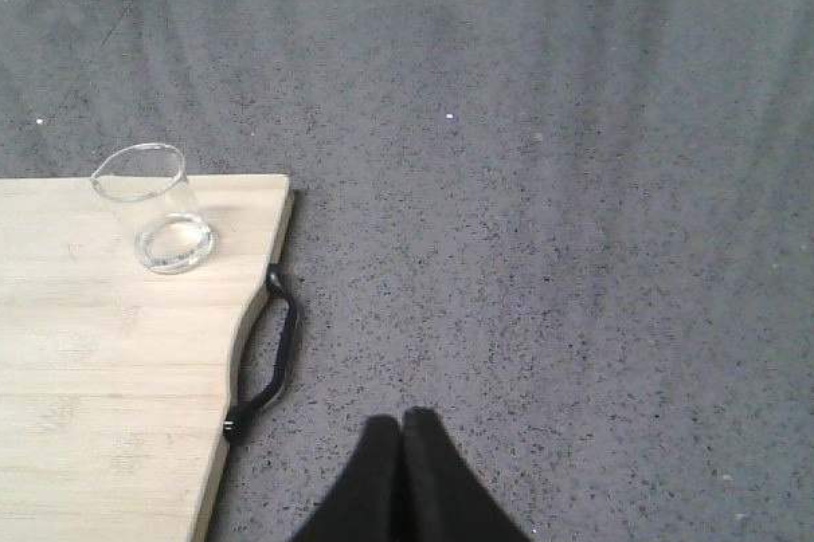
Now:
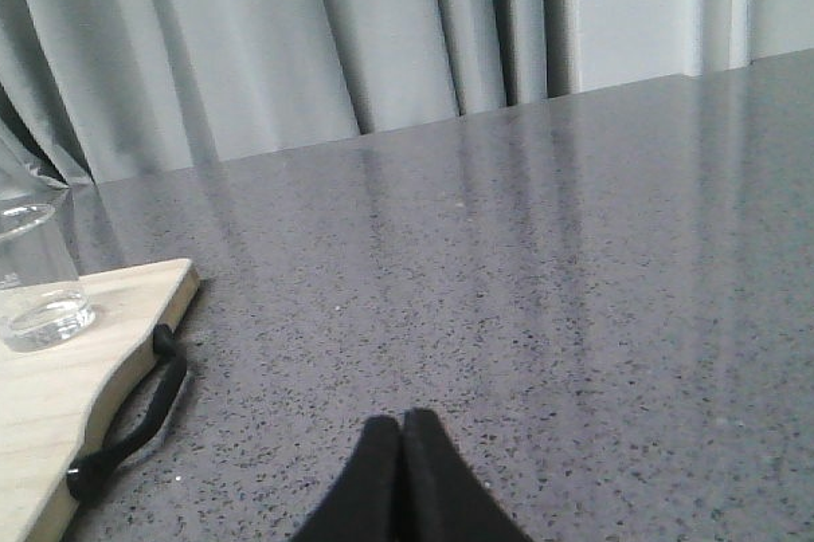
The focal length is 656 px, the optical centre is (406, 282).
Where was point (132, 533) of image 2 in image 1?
[272, 476]
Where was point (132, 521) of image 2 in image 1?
[271, 465]
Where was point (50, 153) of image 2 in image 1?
out of view
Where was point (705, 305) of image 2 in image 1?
[735, 340]
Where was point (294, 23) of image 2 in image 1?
out of view
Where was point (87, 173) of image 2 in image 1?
out of view
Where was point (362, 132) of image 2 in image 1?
out of view
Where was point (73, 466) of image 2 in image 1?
[226, 419]
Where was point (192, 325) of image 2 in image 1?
[292, 253]
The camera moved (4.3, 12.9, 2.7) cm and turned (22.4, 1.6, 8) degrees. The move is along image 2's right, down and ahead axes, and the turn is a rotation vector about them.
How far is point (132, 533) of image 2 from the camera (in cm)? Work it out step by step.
Same point in image 1: (272, 476)
Lens distortion: small
Without the rotation = (272, 476) rotated by (-22.4, -1.6, -8) degrees = (274, 838)
Disparity in y = 838 - 533 = 305 px
Pixels from centre = 838 - 282 = 556 px
Depth = (focal length * move down - pixels from centre * move ahead) / disparity = (656 * 12.9 - 556 * 2.7) / 305 = (8462.4 - 1501.2) / 305 = 6961.2 / 305 = 22.8 cm
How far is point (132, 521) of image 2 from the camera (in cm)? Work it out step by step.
Same point in image 1: (271, 465)
Lens distortion: small
Without the rotation = (271, 465) rotated by (-22.4, -1.6, -8) degrees = (272, 821)
Disparity in y = 821 - 521 = 300 px
Pixels from centre = 821 - 282 = 539 px
Depth = (focal length * move down - pixels from centre * move ahead) / disparity = (656 * 12.9 - 539 * 2.7) / 300 = (8462.4 - 1455.3) / 300 = 7007.1 / 300 = 23.4 cm
